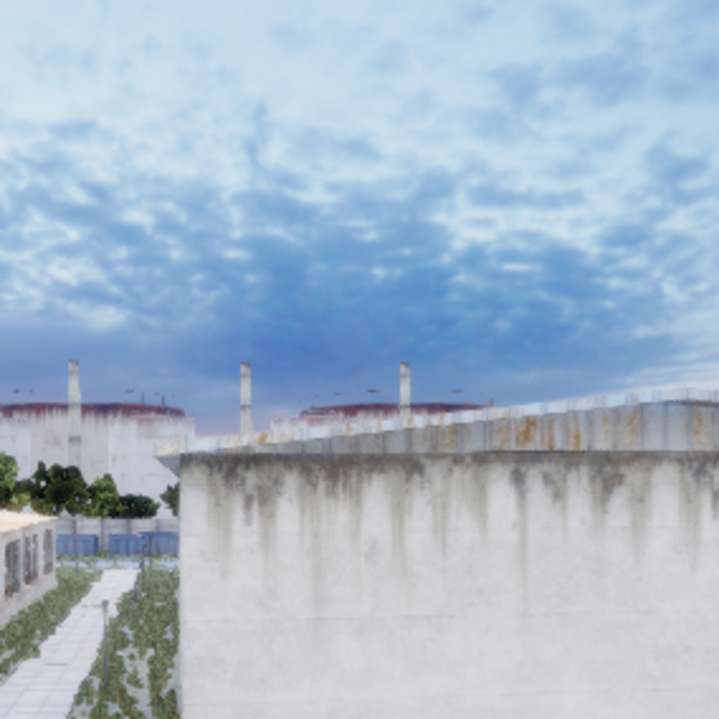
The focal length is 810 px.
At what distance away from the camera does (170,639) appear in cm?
3650

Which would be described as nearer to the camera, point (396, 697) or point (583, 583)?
point (396, 697)

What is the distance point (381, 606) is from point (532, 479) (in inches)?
131

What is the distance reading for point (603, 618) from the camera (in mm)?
13736

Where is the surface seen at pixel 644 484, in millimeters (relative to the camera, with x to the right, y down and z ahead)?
(4740, 2271, 14250)

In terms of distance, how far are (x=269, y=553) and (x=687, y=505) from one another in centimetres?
720

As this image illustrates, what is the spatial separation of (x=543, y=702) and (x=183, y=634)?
6.14 m

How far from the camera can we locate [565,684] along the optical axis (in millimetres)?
13420

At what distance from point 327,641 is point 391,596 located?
1.28 metres

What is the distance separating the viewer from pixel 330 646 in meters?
12.7

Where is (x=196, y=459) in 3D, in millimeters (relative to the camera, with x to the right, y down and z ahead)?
(-2655, 1676, 12694)

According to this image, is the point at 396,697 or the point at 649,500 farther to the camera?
the point at 649,500

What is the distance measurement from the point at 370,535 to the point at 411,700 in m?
2.81

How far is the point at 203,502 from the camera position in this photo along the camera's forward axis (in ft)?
41.4

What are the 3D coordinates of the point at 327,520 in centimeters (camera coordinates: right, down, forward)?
(-55, 270, 1300)

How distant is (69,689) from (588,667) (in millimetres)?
20732

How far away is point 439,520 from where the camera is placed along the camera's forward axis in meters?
13.4

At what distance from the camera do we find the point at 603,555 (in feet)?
45.6

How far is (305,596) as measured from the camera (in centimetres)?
1272

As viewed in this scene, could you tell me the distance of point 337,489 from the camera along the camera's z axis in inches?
516
